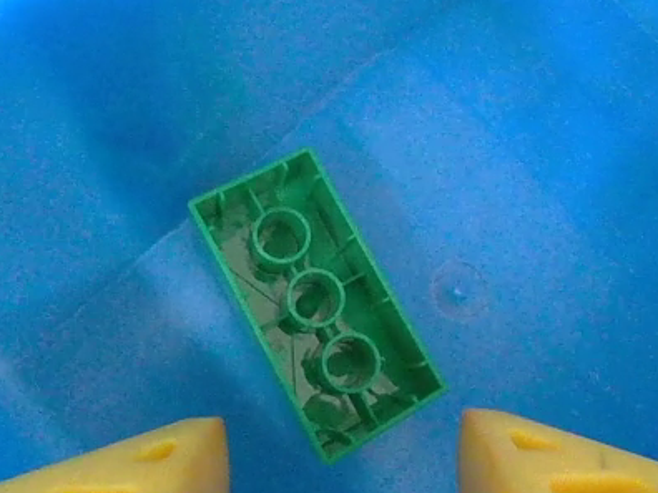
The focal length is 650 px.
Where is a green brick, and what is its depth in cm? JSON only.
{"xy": [348, 357], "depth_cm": 14.6}
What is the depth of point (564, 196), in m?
0.188
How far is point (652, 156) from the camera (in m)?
0.197
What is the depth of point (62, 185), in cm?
9.8
